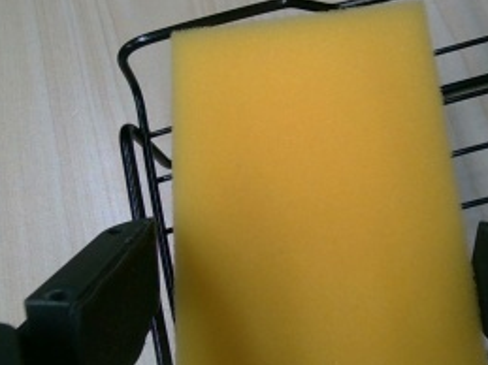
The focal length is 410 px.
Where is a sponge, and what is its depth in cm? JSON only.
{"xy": [317, 174], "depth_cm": 10.1}
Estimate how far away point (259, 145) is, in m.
0.104
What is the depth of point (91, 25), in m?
0.198
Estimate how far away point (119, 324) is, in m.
0.073
